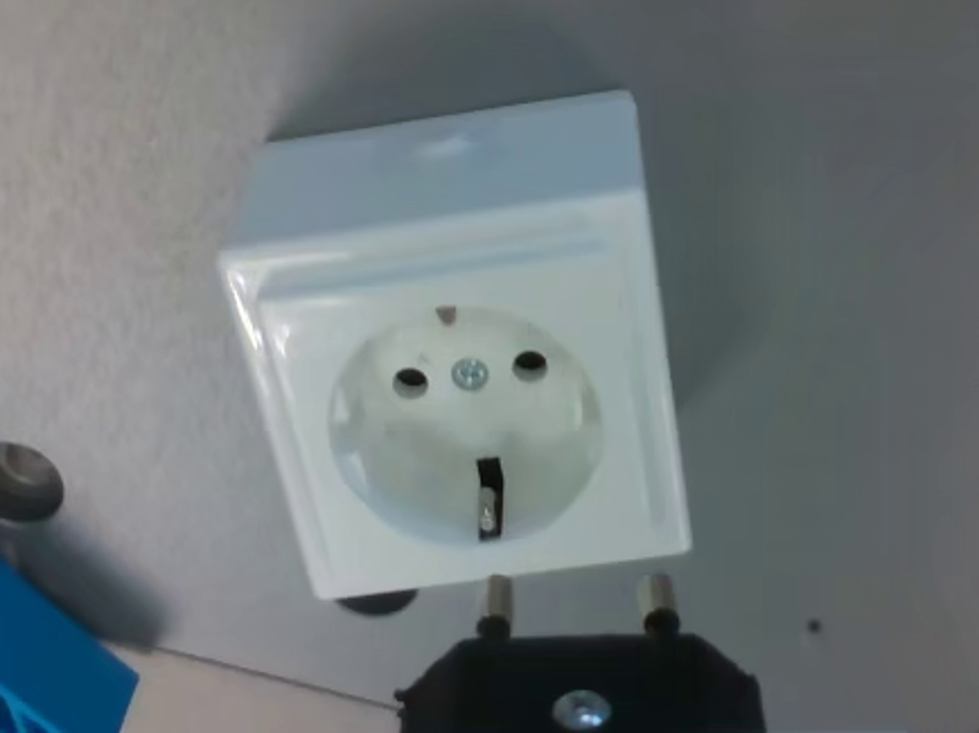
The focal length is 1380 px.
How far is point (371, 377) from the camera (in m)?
0.208
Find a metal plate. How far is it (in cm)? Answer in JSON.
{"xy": [948, 89], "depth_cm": 22.7}
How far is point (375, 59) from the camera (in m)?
0.225
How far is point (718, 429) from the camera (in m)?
0.257
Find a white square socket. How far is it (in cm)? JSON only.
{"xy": [443, 294], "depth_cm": 19.1}
